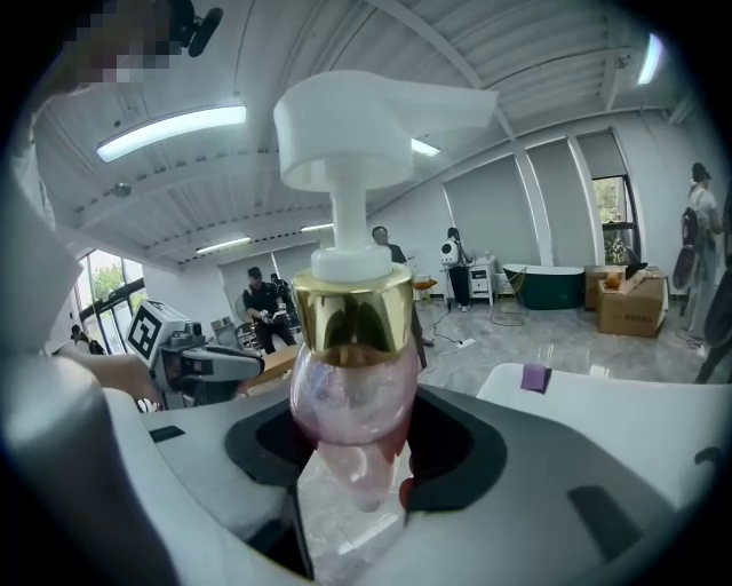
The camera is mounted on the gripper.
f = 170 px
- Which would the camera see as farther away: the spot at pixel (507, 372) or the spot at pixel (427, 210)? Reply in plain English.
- The spot at pixel (427, 210), it's more distant.
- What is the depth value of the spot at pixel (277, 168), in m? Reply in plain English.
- Maybe 1.76 m.
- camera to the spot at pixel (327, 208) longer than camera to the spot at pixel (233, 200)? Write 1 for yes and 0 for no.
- 1
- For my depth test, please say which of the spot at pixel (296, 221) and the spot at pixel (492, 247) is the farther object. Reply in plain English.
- The spot at pixel (296, 221) is farther.
